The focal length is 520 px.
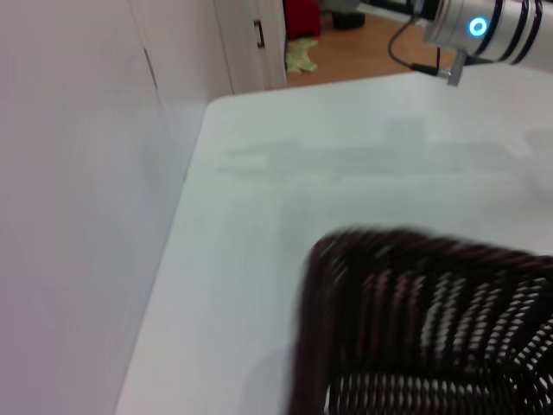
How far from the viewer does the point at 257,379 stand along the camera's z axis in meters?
0.40

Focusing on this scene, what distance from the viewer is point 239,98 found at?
78.4 cm

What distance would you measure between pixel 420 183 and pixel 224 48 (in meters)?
0.55

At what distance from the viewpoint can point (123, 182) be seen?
44.8 centimetres

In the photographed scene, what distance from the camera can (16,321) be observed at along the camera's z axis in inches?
11.38

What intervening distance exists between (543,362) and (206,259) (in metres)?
0.30

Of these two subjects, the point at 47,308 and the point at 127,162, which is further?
the point at 127,162

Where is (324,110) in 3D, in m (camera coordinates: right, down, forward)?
(0.073, -0.136, 0.720)

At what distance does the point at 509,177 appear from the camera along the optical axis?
54.6cm

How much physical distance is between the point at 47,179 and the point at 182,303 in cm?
18.8

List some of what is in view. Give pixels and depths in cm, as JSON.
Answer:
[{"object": "basket", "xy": [416, 320], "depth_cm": 36.5}]

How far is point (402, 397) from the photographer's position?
362 mm

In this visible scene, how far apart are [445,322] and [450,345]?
0.02 meters

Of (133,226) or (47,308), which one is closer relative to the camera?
(47,308)

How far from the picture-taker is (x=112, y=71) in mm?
444

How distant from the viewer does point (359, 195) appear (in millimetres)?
561

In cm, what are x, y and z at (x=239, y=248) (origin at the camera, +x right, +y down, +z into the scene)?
(-3.1, 3.9, 52.3)
